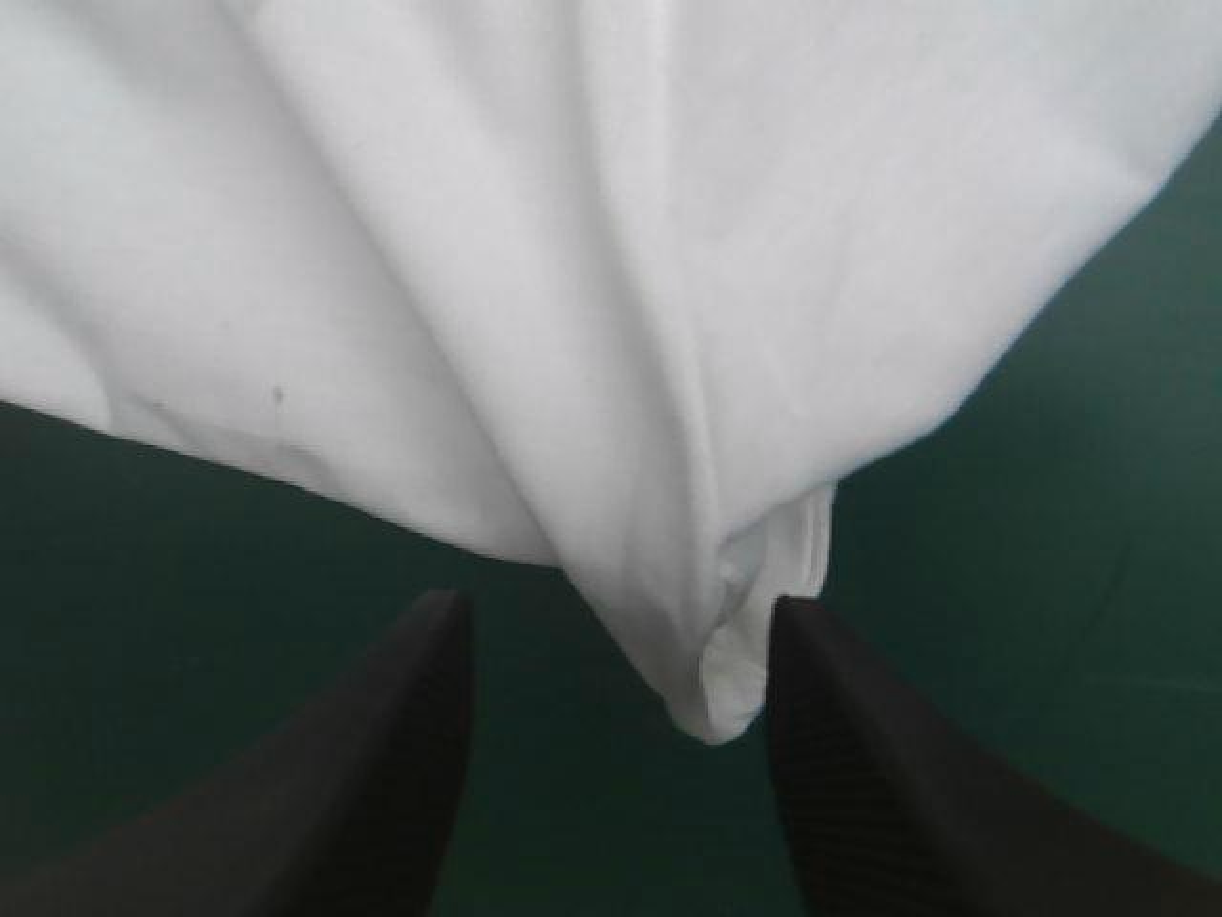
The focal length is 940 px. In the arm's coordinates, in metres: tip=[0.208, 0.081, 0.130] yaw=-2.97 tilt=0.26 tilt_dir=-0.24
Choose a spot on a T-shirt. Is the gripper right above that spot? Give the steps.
T-shirt: pixel (575, 247)
Going straight down, the gripper lands at: (672, 549)
Offset right in the picture ≈ -0.019 m
Offset up in the picture ≈ 0.050 m
Picture right, in the arm's axes = (cos(yaw), sin(yaw)) = (cos(-2.97), sin(-2.97)) = (-0.985, -0.171)
Picture up, in the arm's axes = (-sin(yaw), cos(yaw)) = (0.171, -0.985)
Move = offset right × picture right + offset up × picture up = -0.019 × (-0.985, -0.171) + 0.050 × (0.171, -0.985) = (0.027, -0.046) m
Goal = tip + move = (0.208, 0.081) + (0.027, -0.046) = (0.235, 0.035) m
Length of the move = √(0.027² + (-0.046)²) = 0.053 m
Lined up (within 0.02 m)? 0.053 ≥ 0.02, so no
